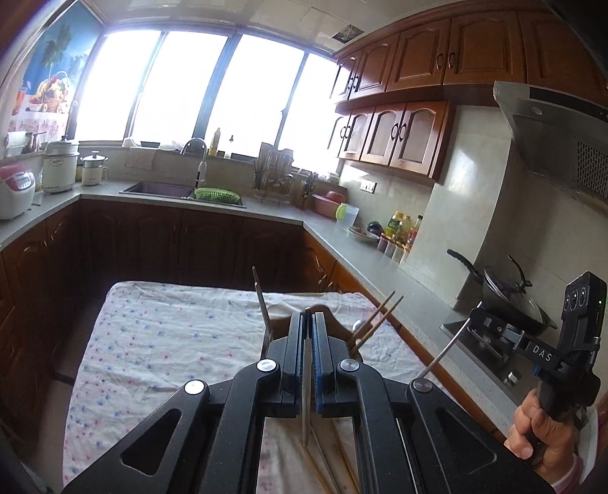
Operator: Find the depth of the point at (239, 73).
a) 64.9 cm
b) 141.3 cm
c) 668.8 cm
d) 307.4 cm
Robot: b)
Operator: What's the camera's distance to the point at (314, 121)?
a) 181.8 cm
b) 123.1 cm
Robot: a)
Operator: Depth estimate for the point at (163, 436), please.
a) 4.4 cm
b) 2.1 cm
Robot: a)
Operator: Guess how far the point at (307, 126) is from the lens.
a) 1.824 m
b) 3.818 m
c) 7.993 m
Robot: a)
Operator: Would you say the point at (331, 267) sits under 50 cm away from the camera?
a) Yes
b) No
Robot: b)
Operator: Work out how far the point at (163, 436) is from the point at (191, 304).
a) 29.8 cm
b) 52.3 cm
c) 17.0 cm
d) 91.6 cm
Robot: b)
